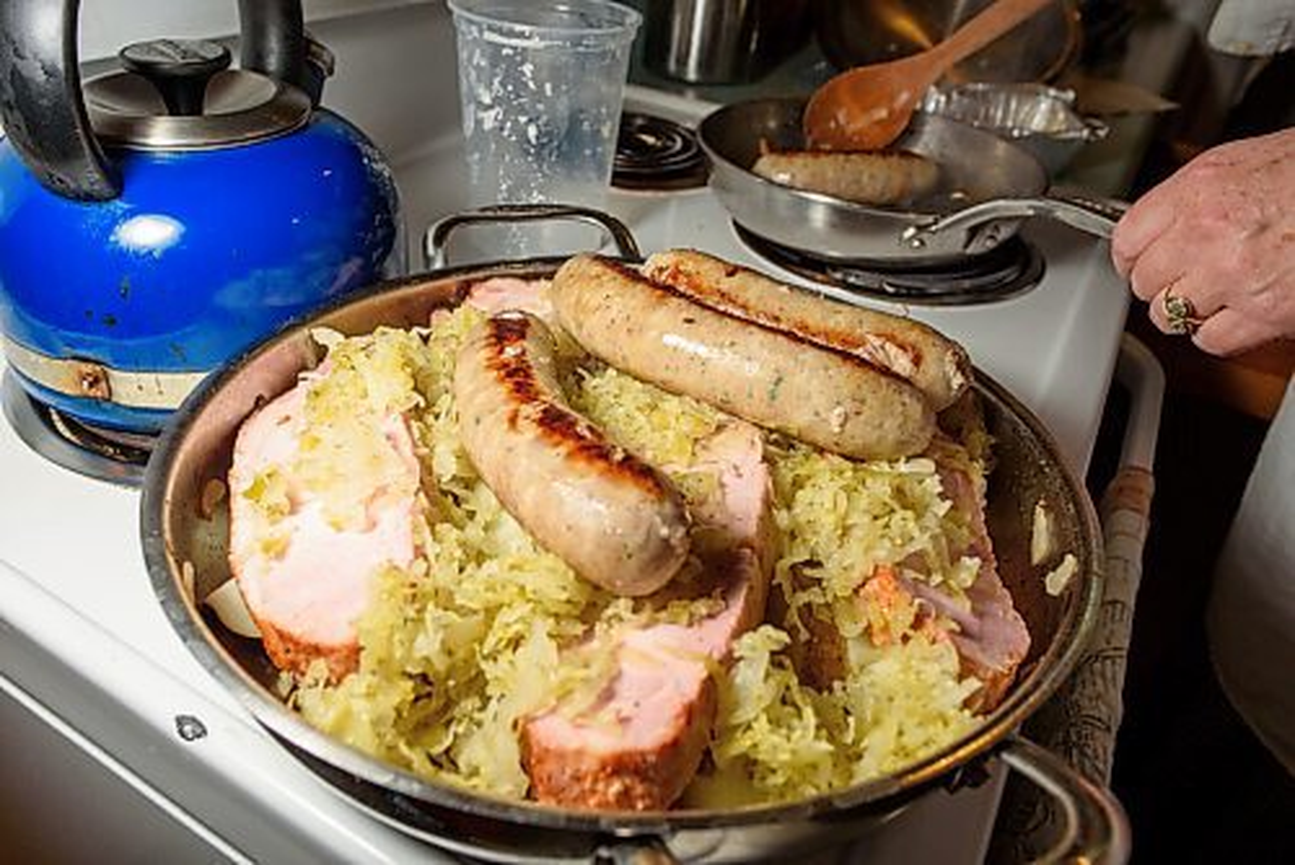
What distance is the pink pork slice at (x=666, y=661) from the camera at, in cm? Just the number. 60.4
how long the stove burner at (x=915, y=278) is, in cm? Just the number. 17.3
will need to grip the browned sausage at (x=739, y=363), how wide is it
Use cm. Just the number. 3.4
